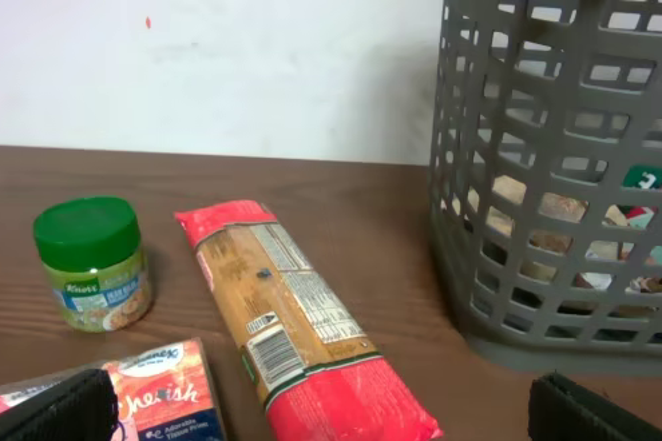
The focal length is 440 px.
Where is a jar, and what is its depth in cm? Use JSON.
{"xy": [86, 227], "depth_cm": 29.0}
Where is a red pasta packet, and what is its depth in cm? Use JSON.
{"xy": [351, 421], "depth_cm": 23.9}
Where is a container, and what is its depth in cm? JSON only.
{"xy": [531, 92], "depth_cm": 21.1}
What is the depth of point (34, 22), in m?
0.524
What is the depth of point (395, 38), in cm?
53.2
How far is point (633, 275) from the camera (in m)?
0.253
